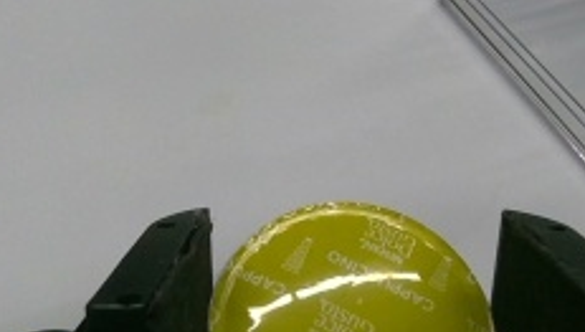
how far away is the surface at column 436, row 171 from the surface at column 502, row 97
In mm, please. about 47 mm
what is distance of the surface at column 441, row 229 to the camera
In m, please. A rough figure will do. about 0.17 m
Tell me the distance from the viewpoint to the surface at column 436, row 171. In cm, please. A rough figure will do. about 19 cm
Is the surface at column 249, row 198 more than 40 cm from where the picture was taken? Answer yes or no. no
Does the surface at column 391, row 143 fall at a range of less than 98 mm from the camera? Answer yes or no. no
